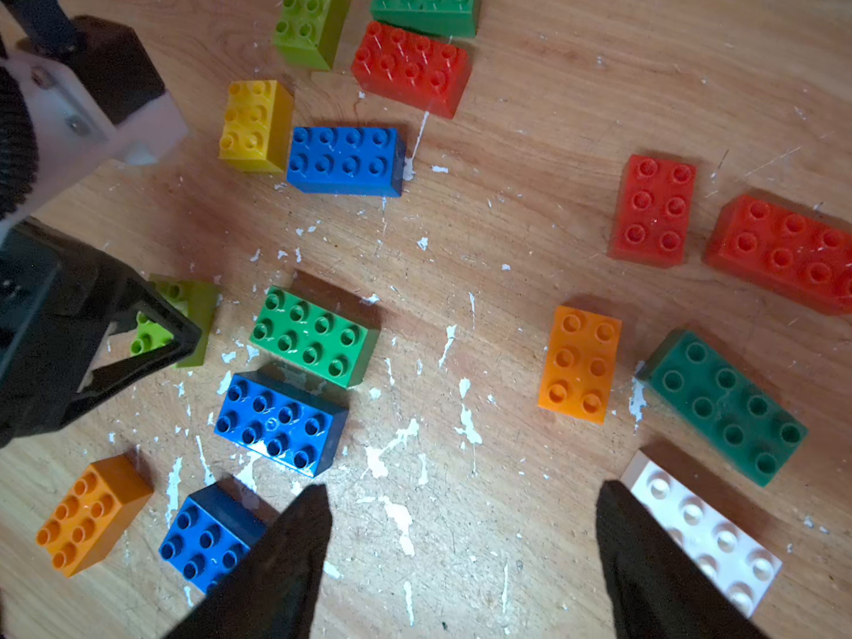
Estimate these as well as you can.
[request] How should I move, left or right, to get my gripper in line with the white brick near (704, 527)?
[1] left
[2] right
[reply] [2]
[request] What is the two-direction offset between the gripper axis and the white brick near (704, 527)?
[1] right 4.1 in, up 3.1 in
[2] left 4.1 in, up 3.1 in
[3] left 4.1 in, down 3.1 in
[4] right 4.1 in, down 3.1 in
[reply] [4]
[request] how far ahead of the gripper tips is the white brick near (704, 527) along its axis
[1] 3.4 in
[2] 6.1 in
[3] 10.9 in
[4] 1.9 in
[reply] [4]
